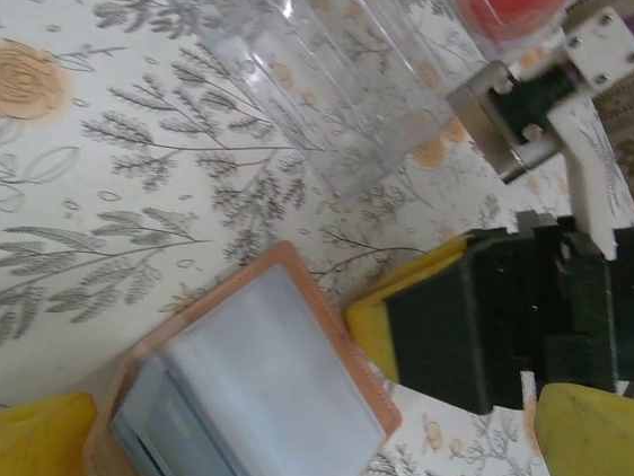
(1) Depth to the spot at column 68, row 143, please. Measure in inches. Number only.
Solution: 6.1
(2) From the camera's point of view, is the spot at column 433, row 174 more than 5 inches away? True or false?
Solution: true
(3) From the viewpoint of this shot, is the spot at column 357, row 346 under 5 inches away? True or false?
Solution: false
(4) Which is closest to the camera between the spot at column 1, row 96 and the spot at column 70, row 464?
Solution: spot at column 70, row 464
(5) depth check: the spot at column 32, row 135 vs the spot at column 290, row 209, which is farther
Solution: spot at column 290, row 209
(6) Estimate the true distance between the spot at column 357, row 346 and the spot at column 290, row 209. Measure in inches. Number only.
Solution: 2.8
